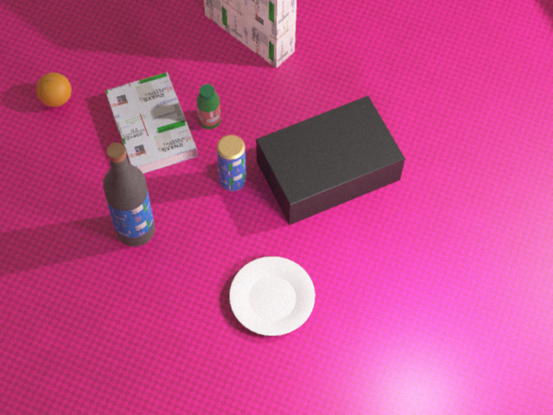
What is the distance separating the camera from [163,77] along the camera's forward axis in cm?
222.3

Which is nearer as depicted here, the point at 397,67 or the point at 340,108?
the point at 340,108

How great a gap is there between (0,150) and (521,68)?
108.4cm

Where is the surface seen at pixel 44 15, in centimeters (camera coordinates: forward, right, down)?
(233.1, -49.6, -40.9)

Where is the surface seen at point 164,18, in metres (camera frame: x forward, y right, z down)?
(2.331, -0.239, -0.404)

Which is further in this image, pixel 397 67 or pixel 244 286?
pixel 397 67

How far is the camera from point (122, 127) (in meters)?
2.17

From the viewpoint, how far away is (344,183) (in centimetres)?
205.5

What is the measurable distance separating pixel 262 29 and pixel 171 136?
0.932 feet

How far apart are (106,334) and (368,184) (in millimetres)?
572

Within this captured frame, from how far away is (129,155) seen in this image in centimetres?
213.9

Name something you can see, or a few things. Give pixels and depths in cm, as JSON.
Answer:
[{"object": "can", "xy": [232, 162], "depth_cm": 203.6}, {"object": "bottle", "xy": [128, 199], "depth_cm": 191.7}]

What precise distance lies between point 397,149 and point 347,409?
0.50 meters

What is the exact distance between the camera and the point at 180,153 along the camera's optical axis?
214.2 centimetres

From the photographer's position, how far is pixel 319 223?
211.0 cm

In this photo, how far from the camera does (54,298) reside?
203.4 centimetres

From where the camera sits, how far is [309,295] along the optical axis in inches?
79.72

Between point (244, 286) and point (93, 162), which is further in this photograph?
point (93, 162)
